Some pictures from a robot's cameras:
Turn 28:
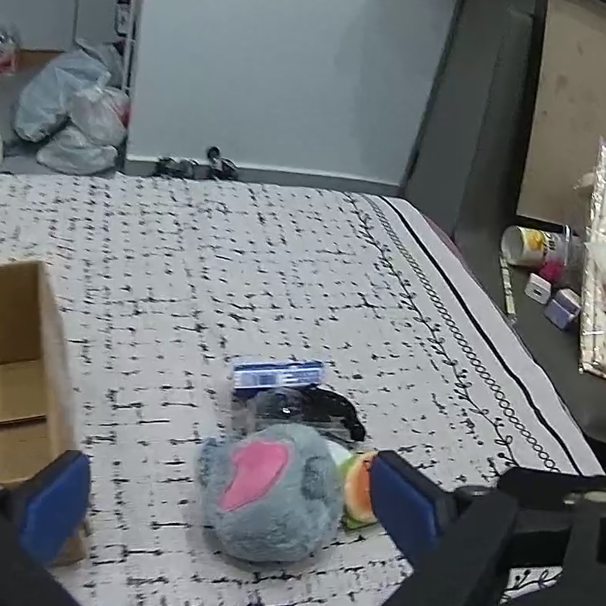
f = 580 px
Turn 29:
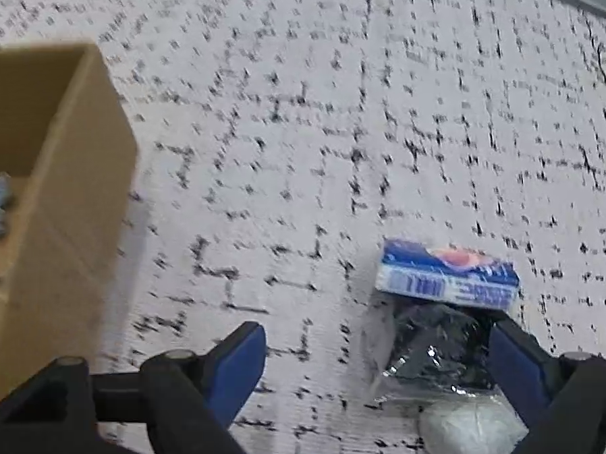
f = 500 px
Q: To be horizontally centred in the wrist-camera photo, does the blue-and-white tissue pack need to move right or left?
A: Left.
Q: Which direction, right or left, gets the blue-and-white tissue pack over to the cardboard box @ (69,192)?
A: Left.
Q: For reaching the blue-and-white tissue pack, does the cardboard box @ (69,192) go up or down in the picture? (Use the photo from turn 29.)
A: Down.
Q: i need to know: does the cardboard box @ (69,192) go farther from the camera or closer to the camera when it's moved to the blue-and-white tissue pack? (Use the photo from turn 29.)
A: Farther.
